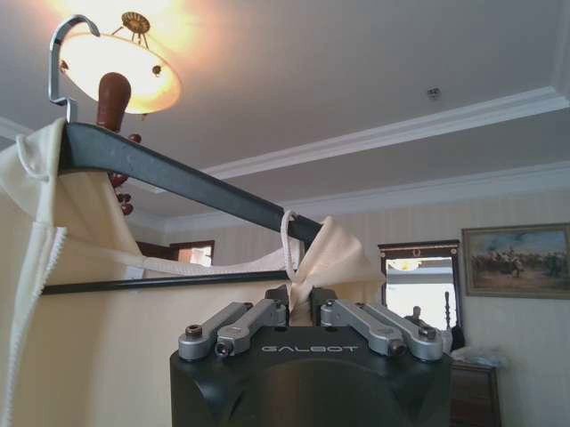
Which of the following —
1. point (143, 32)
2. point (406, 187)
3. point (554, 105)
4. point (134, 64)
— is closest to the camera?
point (134, 64)

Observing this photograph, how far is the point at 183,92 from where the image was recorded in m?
2.451

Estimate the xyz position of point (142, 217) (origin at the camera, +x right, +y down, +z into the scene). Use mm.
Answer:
(-2041, 12, 5110)

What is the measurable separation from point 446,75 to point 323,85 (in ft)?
2.495

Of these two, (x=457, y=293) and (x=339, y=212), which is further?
(x=339, y=212)

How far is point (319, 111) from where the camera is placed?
2.602m

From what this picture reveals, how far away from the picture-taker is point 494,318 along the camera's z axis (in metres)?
2.919

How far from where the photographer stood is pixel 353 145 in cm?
291.8

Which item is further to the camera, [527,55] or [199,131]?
[199,131]

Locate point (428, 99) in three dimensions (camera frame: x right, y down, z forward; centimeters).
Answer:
(102.0, -81.3, 238.9)

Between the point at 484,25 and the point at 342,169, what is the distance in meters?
1.679

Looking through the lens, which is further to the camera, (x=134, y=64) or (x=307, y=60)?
(x=307, y=60)

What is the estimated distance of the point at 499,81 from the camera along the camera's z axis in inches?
85.49

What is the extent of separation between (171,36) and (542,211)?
3.163 meters

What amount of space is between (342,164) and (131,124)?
1861 mm

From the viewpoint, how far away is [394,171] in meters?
3.272

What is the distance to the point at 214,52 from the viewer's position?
205.8 centimetres

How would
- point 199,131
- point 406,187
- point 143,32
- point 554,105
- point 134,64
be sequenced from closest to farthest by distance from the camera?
1. point 134,64
2. point 143,32
3. point 554,105
4. point 199,131
5. point 406,187

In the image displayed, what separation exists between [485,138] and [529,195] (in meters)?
0.864

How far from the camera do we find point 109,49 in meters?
1.527

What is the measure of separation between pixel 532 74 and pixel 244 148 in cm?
221.0

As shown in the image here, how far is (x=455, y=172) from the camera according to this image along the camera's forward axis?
3.204 metres

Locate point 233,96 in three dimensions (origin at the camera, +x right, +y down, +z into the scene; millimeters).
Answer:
(-336, -858, 2478)
